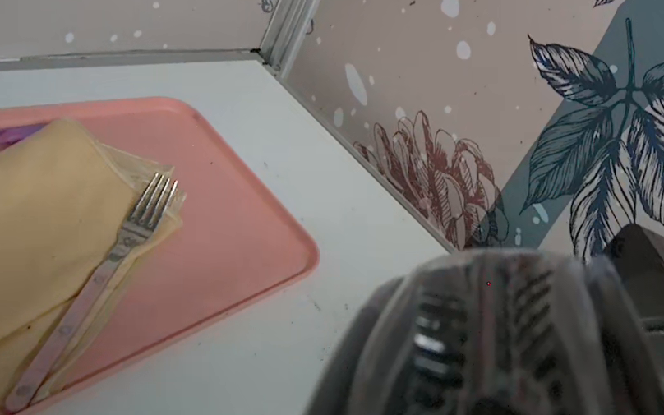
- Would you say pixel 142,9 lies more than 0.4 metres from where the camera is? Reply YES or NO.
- YES
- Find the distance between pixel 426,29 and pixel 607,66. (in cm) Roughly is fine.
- 27 centimetres
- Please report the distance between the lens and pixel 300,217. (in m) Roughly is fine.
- 0.67 metres
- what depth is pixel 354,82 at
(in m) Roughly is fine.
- 0.87 metres
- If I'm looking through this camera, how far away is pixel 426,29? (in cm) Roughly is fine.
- 76 centimetres
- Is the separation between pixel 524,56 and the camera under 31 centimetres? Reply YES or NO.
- NO
